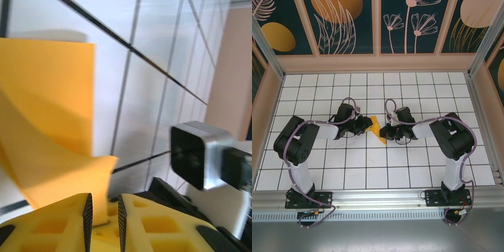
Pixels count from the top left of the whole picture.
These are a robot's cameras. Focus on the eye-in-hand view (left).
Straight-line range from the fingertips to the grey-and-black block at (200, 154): 7.9 centimetres.
